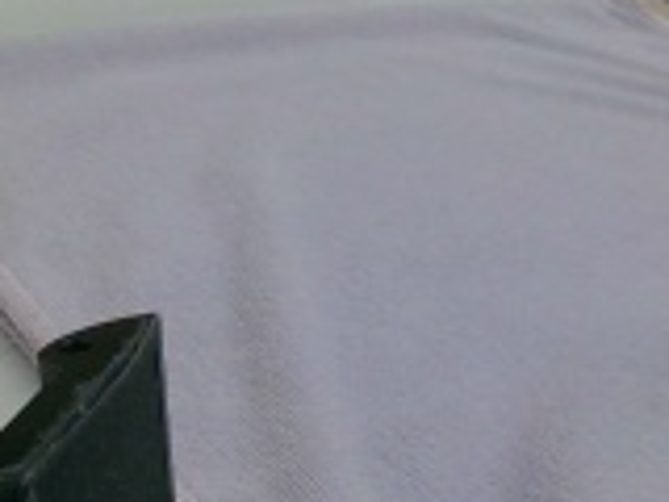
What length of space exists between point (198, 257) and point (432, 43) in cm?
20.8

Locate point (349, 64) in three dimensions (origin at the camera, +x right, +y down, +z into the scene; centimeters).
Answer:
(0.6, -7.3, 37.1)

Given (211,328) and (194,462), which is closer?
(194,462)

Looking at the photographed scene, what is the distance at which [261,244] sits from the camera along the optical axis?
251 millimetres

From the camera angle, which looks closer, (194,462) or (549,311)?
(194,462)

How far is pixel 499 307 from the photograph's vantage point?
0.806ft

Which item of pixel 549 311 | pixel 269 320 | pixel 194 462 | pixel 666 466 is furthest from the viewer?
pixel 549 311

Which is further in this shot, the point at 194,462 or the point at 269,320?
the point at 269,320

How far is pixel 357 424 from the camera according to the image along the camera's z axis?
19.8 centimetres

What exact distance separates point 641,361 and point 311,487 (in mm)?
104

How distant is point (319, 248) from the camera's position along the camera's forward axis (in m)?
0.255

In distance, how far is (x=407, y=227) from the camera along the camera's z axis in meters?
0.273

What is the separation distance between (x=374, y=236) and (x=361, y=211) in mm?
14

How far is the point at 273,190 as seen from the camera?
27.7cm

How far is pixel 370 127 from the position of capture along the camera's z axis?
1.068 feet

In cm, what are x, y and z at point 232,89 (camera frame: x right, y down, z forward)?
(-3.6, -5.6, 33.1)

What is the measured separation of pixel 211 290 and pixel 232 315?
0.011 meters

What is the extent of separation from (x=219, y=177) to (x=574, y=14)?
0.285 meters

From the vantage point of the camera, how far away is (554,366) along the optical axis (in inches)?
8.94

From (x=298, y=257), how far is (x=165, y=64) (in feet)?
0.409

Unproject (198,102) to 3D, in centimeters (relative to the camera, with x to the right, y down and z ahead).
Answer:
(-4.6, -5.0, 31.8)

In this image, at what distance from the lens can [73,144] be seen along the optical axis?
0.919ft

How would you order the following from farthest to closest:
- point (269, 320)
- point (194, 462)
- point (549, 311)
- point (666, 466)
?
1. point (549, 311)
2. point (269, 320)
3. point (666, 466)
4. point (194, 462)
